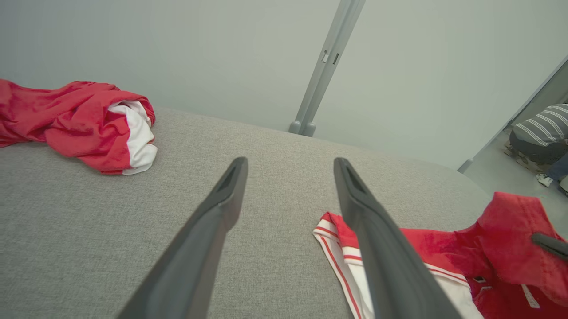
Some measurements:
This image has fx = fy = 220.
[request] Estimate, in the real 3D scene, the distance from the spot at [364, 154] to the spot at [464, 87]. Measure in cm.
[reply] 64.3 cm
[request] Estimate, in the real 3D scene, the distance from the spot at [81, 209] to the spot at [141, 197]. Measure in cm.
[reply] 5.1 cm
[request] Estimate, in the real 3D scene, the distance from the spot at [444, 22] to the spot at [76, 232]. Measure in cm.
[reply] 92.1 cm
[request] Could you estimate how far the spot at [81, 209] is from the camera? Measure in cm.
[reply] 19.8 cm
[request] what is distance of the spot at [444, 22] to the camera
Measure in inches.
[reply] 24.6 in
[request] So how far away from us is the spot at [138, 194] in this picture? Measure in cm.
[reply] 22.9 cm
